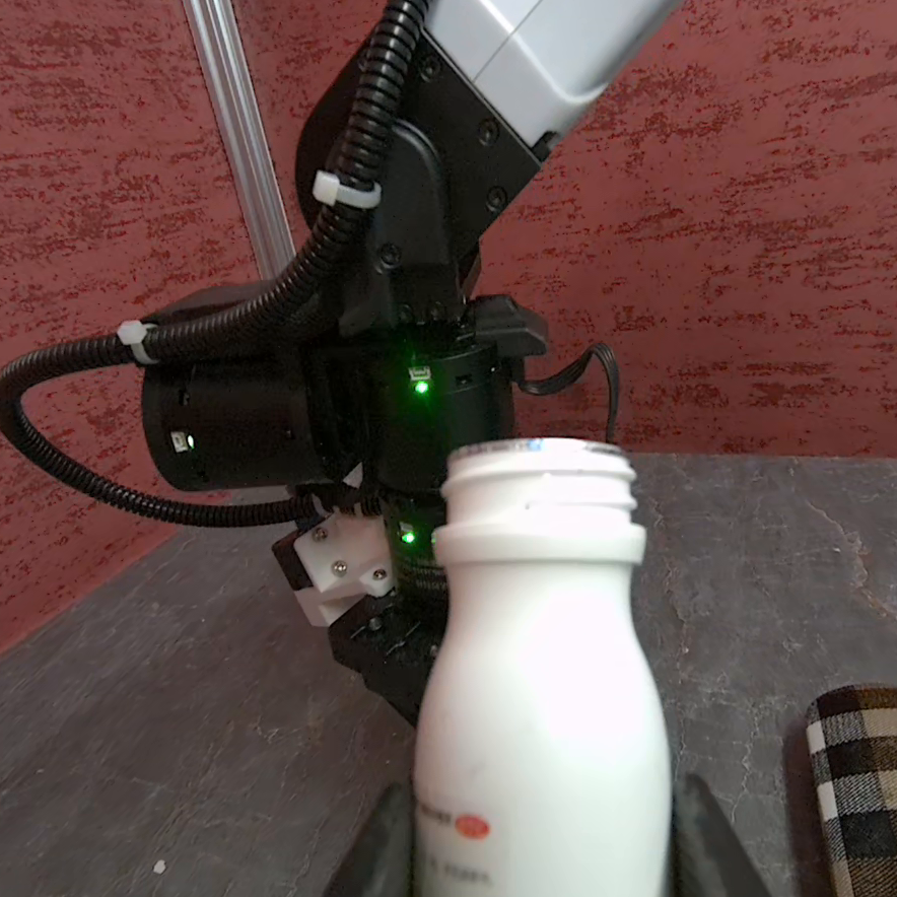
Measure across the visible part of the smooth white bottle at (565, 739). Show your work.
Real size ≈ 3.1 cm
Edge pixels: (416, 739), (668, 739)
Size in the image = 668 − 416 = 252 px
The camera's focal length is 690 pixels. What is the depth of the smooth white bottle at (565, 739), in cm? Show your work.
Distance from the camera = focal length × real size / size in the image = 690 × 3.1 / 252 = 8.5 cm
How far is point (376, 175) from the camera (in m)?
0.186
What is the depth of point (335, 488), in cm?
26.9
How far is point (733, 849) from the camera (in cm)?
7.9
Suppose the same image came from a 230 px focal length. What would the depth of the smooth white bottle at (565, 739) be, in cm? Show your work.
Distance from the camera = focal length × real size / size in the image = 230 × 3.1 / 252 = 2.8 cm
